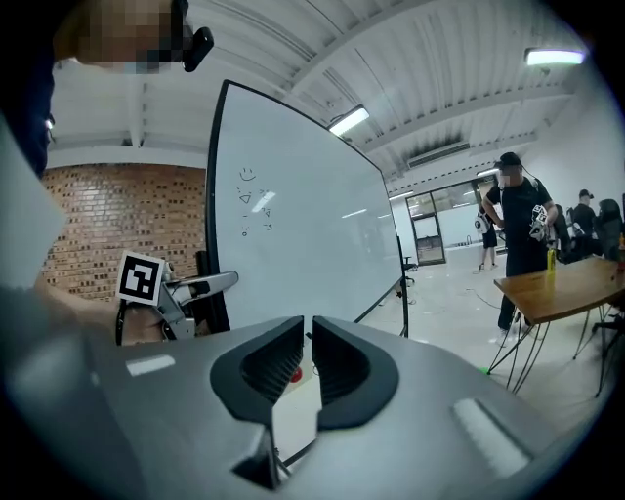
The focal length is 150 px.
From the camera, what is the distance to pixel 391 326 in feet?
5.218

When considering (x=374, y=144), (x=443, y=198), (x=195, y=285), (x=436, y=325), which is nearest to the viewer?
(x=195, y=285)

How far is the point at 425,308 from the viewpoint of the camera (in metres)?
1.732

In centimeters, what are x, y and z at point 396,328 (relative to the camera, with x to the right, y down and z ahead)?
(101.3, 99.2, 151.1)

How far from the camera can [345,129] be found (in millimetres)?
1251

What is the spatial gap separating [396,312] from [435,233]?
10.456 ft

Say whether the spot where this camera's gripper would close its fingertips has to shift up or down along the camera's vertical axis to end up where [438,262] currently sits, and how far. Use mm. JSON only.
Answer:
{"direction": "down", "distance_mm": 405}

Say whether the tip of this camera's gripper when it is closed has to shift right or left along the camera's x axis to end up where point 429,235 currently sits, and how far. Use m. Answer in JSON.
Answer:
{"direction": "right", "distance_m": 3.420}

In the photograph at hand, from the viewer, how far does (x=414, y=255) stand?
3.843 meters

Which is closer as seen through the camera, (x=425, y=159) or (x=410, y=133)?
(x=410, y=133)

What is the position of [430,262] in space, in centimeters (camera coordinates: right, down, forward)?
(352.0, 46.5, 374.9)

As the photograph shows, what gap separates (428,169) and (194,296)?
4.428 m

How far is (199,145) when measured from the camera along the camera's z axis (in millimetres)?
1349

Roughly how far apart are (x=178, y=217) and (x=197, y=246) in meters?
0.366

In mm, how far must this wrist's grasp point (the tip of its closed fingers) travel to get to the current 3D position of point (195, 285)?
182

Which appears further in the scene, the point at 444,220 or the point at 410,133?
the point at 444,220

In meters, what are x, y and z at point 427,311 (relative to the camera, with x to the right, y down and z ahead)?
(1.578, 0.890, 1.647)

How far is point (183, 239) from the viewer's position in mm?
1172

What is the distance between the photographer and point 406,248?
154.72 inches

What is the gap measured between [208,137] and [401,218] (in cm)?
468.4

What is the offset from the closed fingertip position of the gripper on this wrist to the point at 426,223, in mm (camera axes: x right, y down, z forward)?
(3324, -748, 3577)

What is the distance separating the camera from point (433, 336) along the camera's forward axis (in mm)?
1160

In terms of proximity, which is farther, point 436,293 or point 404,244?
point 404,244

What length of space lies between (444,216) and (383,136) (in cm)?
326.3

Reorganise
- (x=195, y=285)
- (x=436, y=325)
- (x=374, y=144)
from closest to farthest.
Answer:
1. (x=195, y=285)
2. (x=436, y=325)
3. (x=374, y=144)

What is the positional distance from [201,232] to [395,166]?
352.7cm

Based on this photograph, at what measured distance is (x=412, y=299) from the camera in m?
2.101
